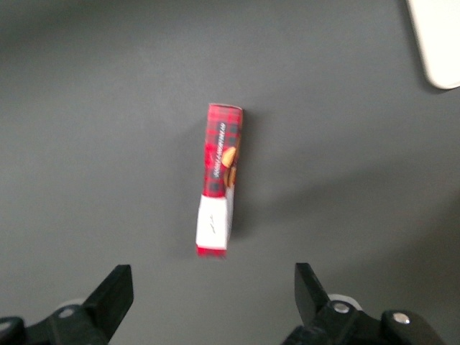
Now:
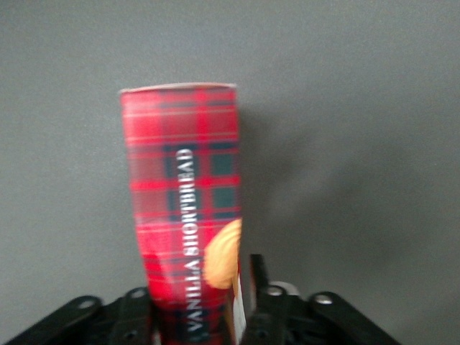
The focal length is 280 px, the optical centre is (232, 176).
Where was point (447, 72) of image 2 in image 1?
[339, 113]
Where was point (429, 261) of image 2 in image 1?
[318, 196]
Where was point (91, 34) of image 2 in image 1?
[190, 66]
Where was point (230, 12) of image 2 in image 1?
[251, 68]
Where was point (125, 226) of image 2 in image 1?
[186, 153]
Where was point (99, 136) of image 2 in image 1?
[183, 110]
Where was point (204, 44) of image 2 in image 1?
[238, 80]
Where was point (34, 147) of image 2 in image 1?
[153, 109]
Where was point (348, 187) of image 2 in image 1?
[288, 155]
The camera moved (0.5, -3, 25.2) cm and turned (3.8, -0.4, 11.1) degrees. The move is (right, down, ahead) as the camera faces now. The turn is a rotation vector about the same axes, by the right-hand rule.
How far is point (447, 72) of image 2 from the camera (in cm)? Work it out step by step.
Match in image 1: (339, 113)
Lens distortion: small
Corrected for the turn = (339, 113) rotated by (-3.8, 0.4, -11.1) degrees = (327, 113)
Parallax in x = 327 - 447 = -120 px
Pixels from centre = 327 - 232 = 95 px
Depth = (focal length * move right - pixels from centre * move ahead) / parallax = (280 * 0.5 - 95 * 25.2) / (-120) = (140 - 2394) / (-120) = -2254 / (-120) = 18.8 cm
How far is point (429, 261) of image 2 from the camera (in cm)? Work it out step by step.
Match in image 1: (318, 196)
Lens distortion: small
Corrected for the turn = (318, 196) rotated by (-3.8, 0.4, -11.1) degrees = (325, 197)
Parallax in x = 325 - 429 = -104 px
Pixels from centre = 325 - 232 = 93 px
Depth = (focal length * move right - pixels from centre * move ahead) / parallax = (280 * 0.5 - 93 * 25.2) / (-104) = (140 - 2343.6) / (-104) = -2203.6 / (-104) = 21.2 cm
